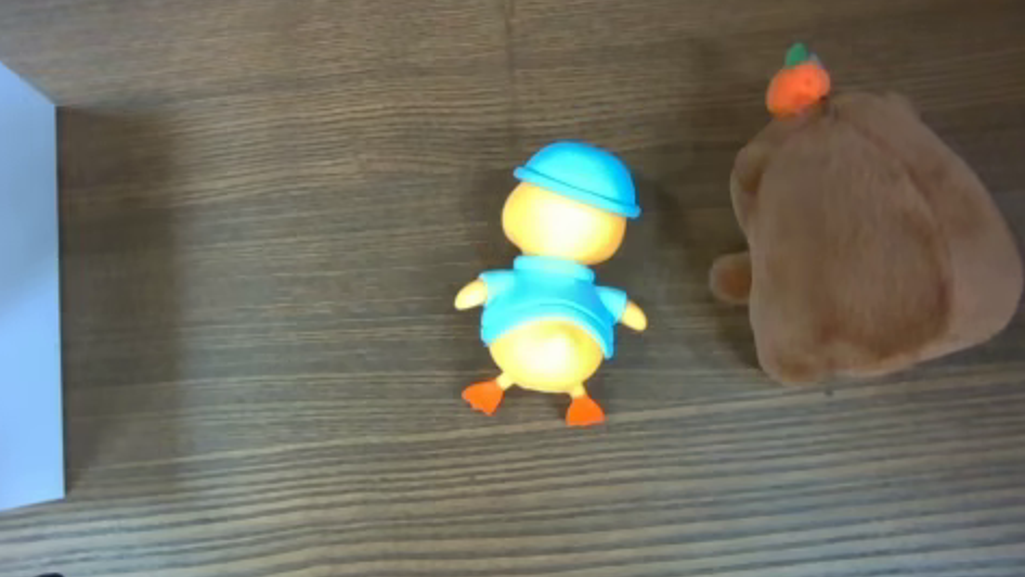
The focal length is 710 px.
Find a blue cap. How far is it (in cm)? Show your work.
Pixel: (573, 168)
Opposite edges: (534, 155), (634, 192)
Size in the image = sqrt((634 - 534)^2 + (192 - 155)^2) = 107 px
Actual size: about 4.3 cm
Depth = focal length * actual size / size in the image = 710 * 4.3 / 107 = 28.5 cm
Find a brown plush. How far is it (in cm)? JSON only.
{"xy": [876, 278], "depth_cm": 24.2}
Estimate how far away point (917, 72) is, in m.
0.325
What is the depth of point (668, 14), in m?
0.332
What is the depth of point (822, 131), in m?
0.262
